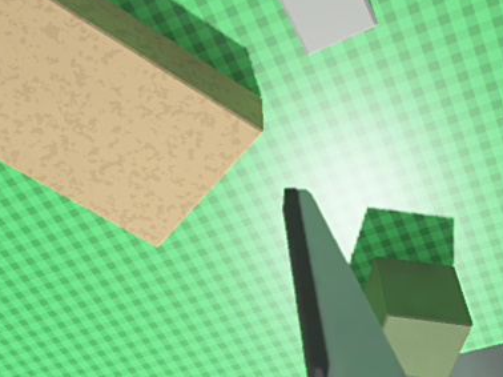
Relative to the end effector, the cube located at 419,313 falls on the right.
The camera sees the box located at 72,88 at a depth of 0.27m.
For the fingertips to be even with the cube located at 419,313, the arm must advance 0.14m.
